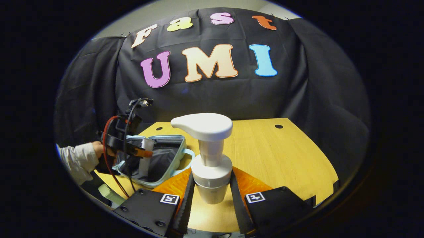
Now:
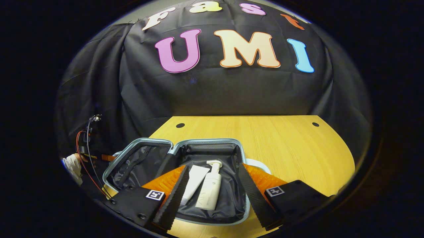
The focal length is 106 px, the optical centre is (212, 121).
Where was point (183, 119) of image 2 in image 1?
[162, 124]
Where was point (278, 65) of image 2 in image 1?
[236, 74]
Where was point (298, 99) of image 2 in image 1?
[262, 103]
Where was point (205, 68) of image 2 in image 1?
[175, 83]
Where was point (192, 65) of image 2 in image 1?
[166, 82]
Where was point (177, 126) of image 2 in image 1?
[156, 129]
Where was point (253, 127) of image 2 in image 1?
hidden
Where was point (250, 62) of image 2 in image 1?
[209, 76]
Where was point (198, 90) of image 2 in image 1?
[172, 101]
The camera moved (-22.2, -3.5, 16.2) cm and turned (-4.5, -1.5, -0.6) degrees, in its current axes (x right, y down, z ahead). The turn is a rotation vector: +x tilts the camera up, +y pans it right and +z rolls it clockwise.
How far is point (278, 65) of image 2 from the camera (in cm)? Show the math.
Match in image 1: (236, 74)
Lens distortion: too large to triangulate
Depth: about 48.5 cm
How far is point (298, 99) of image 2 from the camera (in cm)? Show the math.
Match in image 1: (262, 103)
Lens distortion: too large to triangulate
Depth: about 56.6 cm
